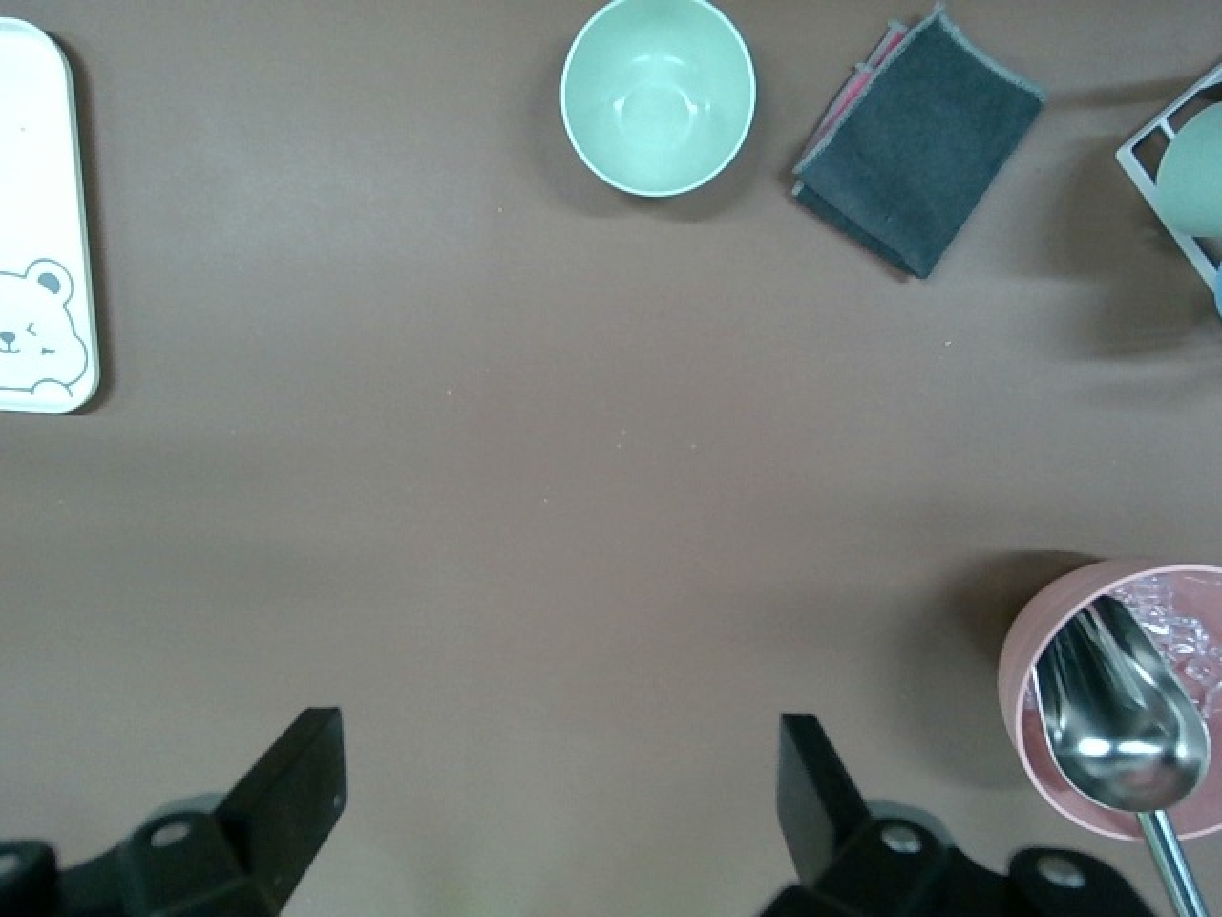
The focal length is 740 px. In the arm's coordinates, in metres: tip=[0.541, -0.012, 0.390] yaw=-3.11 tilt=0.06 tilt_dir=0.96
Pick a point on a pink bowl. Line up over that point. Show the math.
Pink bowl: pixel (1012, 677)
Where the gripper would land: (615, 454)
Error right in the image ~ 0.271 m
Error up in the image ~ -0.147 m
Image right, in the arm's axes = (cos(yaw), sin(yaw)) = (cos(-3.11), sin(-3.11)) = (-1.000, -0.032)
Image up, in the arm's axes = (-sin(yaw), cos(yaw)) = (0.032, -1.000)
Move = error right * image right + error up * image up = 0.271 * (-1.000, -0.032) + (-0.147) * (0.032, -1.000) = (-0.276, 0.138) m
Goal = tip + move = (0.541, -0.012) + (-0.276, 0.138) = (0.265, 0.126) m
Length of the move = sqrt((-0.276)**2 + 0.138**2) = 0.309 m
Lined up before moving (within 0.02 m)? 0.309 >= 0.02, so no
